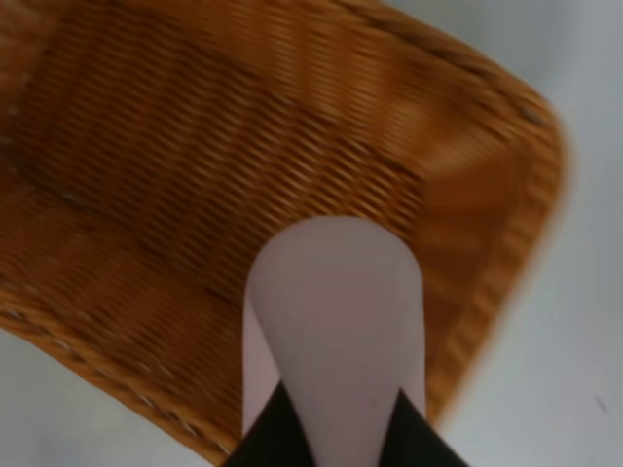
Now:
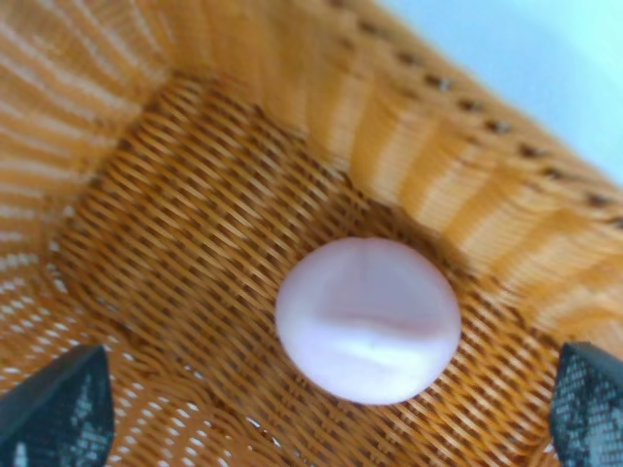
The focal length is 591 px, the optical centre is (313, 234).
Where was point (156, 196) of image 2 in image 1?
[79, 90]
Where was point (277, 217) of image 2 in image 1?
[178, 97]
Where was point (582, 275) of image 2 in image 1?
[389, 90]
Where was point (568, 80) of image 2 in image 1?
out of view
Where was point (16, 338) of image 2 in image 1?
out of view
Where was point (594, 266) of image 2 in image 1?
[389, 76]
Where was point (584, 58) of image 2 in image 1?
out of view
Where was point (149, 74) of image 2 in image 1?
out of view
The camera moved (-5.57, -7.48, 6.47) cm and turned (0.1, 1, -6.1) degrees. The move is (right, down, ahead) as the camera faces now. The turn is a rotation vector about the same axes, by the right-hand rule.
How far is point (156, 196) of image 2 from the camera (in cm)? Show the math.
Match in image 1: (79, 90)
Lens distortion: small
Without the rotation = (79, 90) rotated by (-0.1, -1, 6.1) degrees = (84, 65)
Disparity in y = 65 - 196 = -131 px
Pixels from centre = 65 - 234 = -169 px
Depth = (focal length · move down - pixels from centre · move ahead) / disparity = (591 · (-7.48) - (-169) · 6.47) / (-131) = (-4420.68 - (-1093.43)) / (-131) = -3327.25 / (-131) = 25.4 cm
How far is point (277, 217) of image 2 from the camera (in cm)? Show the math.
Match in image 1: (178, 97)
Lens distortion: small
Without the rotation = (178, 97) rotated by (-0.1, -1, 6.1) degrees = (183, 83)
Disparity in y = 83 - 217 = -134 px
Pixels from centre = 83 - 234 = -151 px
Depth = (focal length · move down - pixels from centre · move ahead) / disparity = (591 · (-7.48) - (-151) · 6.47) / (-134) = (-4420.68 - (-976.97)) / (-134) = -3443.71 / (-134) = 25.7 cm
